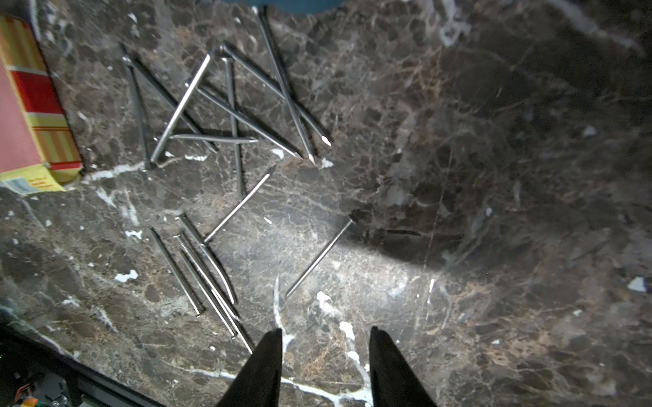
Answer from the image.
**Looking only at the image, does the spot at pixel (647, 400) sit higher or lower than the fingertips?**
lower

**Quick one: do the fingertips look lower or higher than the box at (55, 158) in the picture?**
lower

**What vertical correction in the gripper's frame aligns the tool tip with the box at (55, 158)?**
45 millimetres up

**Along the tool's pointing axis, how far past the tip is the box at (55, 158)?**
97 millimetres

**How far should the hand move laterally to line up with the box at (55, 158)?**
193 millimetres to the left

